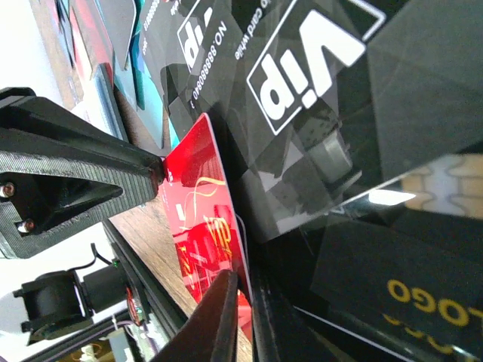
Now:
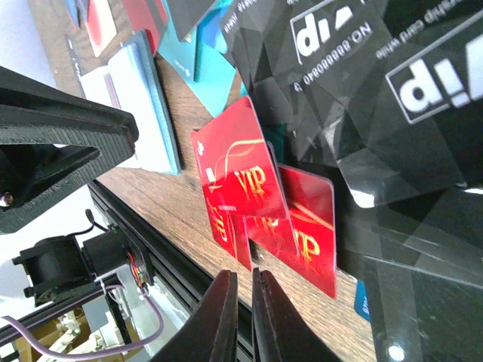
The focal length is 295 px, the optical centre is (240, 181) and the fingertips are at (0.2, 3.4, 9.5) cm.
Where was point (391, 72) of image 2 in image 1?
[250, 75]
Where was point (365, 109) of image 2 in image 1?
[240, 122]
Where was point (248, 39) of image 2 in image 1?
[156, 58]
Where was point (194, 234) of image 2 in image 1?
[167, 270]
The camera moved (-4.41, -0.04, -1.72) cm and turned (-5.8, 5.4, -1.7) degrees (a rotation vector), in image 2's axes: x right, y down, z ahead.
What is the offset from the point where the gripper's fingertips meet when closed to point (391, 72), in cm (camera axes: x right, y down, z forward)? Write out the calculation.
Match in image 1: (250, 75)
Lens distortion: small
With the camera's turn undone = (250, 75) rotated by (5.8, -5.4, 1.7) degrees = (226, 40)
Shift in x = 226 - 391 = -165 px
Pixels from centre = 226 - 240 = -14 px
Depth = (focal length * move right - pixels from centre * move ahead) / shift = (295 * (-4.41) - (-14) * (-1.72)) / (-165) = (-1300.95 - 24.08) / (-165) = -1325.03 / (-165) = 8.0 cm
Right of the camera = (x - centre x) * depth / focal length = (391 - 240) * 8.0 / 295 = 4.1 cm
Down from the camera = (y - centre y) * depth / focal length = (72 - 181) * 8.0 / 295 = -3.0 cm
From the fingertips = (right, down, depth) - fingertips = (4.1, -3.0, 8.0) - (0.2, 3.4, 9.5) = (3.9, -6.4, -1.5) cm
If I closed now, would that point be between the fingertips? no
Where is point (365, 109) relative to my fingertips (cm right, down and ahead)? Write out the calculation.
Match in image 1: (240, 122)
Lens distortion: small
With the camera's turn undone = (240, 122) rotated by (5.8, -5.4, 1.7) degrees = (214, 89)
Shift in x = 214 - 365 = -151 px
Pixels from centre = 214 - 240 = -26 px
Depth = (focal length * move right - pixels from centre * move ahead) / shift = (295 * (-4.41) - (-26) * (-1.72)) / (-151) = (-1300.95 - 44.72) / (-151) = -1345.67 / (-151) = 8.9 cm
Right of the camera = (x - centre x) * depth / focal length = (365 - 240) * 8.9 / 295 = 3.8 cm
Down from the camera = (y - centre y) * depth / focal length = (109 - 181) * 8.9 / 295 = -2.2 cm
From the fingertips = (right, down, depth) - fingertips = (3.8, -2.2, 8.9) - (0.2, 3.4, 9.5) = (3.6, -5.6, -0.6) cm
If I closed now, would that point be between the fingertips? no
